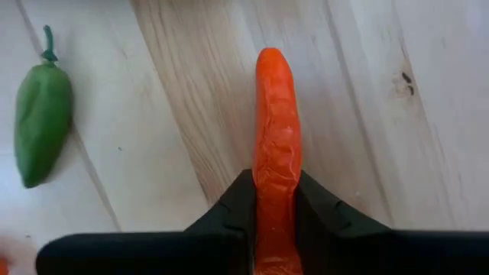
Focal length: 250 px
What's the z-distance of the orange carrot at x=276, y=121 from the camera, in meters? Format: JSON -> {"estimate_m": 0.087}
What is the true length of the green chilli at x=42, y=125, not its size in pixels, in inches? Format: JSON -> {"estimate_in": 2.7}
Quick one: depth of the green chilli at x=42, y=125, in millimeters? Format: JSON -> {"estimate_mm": 102}
